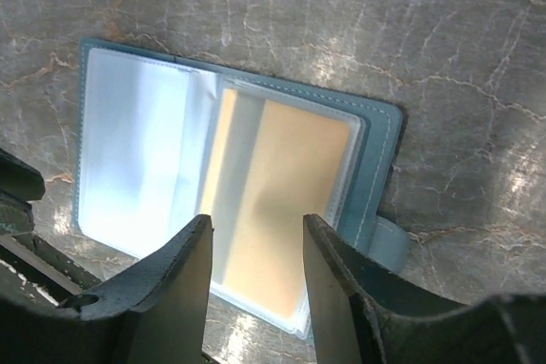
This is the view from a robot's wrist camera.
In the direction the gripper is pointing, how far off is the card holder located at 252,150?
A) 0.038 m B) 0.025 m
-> A) 0.038 m
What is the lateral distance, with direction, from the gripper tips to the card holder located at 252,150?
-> left by 0.002 m
